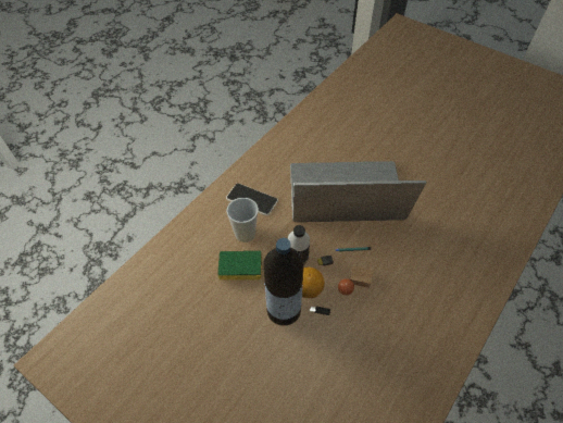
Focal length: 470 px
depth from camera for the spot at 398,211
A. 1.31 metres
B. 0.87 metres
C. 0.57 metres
A
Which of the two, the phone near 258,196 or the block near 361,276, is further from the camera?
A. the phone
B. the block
A
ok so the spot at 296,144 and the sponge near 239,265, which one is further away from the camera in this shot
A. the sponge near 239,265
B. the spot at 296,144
B
